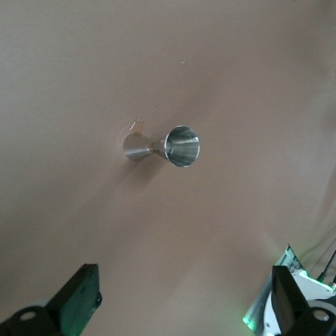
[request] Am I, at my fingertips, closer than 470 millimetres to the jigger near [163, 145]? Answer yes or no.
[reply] yes
